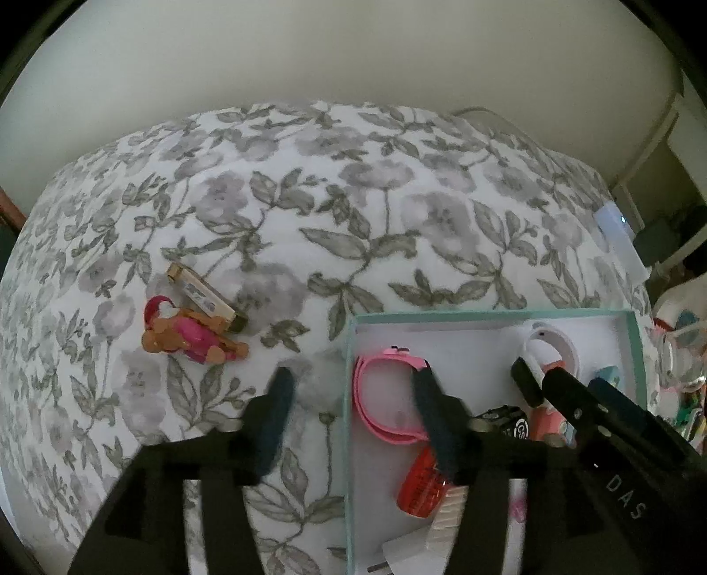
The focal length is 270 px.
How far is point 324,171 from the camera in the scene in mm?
240

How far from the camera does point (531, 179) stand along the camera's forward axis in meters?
0.253

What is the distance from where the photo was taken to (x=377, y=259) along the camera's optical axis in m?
0.204

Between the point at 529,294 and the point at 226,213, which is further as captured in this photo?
the point at 226,213

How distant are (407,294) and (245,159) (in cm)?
22.3

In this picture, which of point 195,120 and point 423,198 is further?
point 195,120

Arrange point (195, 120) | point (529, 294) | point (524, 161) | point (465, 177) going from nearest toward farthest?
point (529, 294), point (465, 177), point (524, 161), point (195, 120)

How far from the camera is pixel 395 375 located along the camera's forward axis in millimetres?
171

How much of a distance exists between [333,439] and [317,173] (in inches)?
8.93

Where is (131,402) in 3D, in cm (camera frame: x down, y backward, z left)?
(8.1, -15.8, 18.2)

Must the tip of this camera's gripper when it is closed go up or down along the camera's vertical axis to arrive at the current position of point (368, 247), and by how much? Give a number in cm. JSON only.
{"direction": "up", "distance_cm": 7.8}

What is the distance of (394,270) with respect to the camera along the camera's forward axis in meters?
0.201

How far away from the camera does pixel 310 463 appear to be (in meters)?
0.153

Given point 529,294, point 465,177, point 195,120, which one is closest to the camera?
point 529,294

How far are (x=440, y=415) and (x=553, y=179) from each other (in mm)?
359

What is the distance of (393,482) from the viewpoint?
0.146 metres

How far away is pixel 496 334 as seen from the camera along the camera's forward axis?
180 mm

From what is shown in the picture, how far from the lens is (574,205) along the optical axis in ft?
0.805

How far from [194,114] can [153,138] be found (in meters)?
0.081

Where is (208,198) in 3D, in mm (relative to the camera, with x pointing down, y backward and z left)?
(-105, -230, 143)

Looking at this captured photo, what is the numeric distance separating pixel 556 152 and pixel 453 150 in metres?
0.221

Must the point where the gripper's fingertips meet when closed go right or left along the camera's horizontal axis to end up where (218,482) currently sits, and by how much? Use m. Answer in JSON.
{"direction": "left", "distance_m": 0.034}

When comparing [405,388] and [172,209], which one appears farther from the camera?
[172,209]

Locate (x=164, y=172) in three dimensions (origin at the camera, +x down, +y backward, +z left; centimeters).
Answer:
(-16.4, -25.1, 23.5)

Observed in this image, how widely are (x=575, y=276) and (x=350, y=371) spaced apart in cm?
24.2

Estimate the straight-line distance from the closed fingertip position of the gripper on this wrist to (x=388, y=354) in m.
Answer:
0.040

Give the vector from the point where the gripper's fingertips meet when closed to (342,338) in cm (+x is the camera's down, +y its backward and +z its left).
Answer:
(-1.1, -5.4, 0.6)
